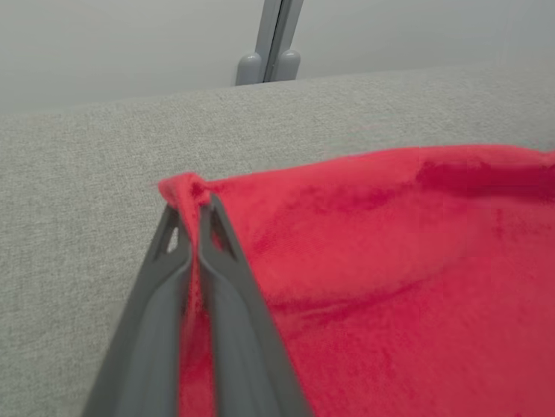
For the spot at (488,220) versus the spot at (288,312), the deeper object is the spot at (488,220).
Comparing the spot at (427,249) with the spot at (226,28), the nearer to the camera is the spot at (427,249).
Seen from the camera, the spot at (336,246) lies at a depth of seventeen centimetres.
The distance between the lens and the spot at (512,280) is twenty centimetres.
